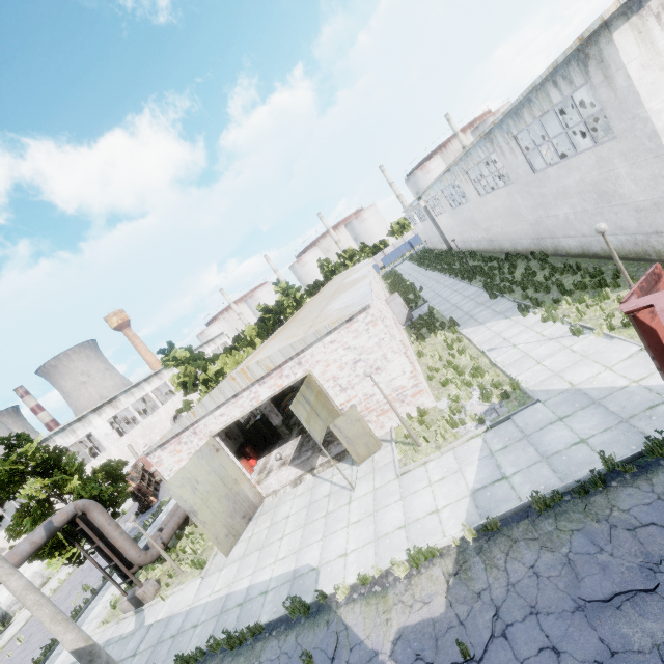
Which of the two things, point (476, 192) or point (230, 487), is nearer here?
point (230, 487)

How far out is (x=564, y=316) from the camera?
1288 centimetres

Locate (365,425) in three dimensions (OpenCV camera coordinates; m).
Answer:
(1.31, 3.65, 12.91)

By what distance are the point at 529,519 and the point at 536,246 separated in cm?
1833

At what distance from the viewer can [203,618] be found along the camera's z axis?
11.0 meters

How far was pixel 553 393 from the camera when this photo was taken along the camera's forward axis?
32.8ft

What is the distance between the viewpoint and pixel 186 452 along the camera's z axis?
15352mm

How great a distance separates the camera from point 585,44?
388 inches

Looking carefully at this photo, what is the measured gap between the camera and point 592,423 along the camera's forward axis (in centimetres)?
827

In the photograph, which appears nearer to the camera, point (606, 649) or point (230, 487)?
point (606, 649)

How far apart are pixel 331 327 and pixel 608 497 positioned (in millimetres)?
9064

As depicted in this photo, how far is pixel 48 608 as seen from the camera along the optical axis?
906 centimetres

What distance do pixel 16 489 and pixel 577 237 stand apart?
93.7 ft

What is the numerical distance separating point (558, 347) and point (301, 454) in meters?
12.5

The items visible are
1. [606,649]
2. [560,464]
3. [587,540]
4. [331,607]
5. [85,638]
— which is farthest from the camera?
[85,638]

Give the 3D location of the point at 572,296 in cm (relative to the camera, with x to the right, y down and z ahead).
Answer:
(1029, -153, 1423)

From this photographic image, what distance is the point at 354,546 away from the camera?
9.68 meters

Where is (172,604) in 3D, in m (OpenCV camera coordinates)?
(-6.19, 10.58, 12.90)

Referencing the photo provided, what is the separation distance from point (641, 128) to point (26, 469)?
27.5 m

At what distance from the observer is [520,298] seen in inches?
683

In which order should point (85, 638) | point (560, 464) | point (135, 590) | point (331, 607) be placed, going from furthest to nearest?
point (135, 590), point (85, 638), point (331, 607), point (560, 464)

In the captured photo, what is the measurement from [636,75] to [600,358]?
7981mm

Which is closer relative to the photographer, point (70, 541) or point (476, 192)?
point (70, 541)
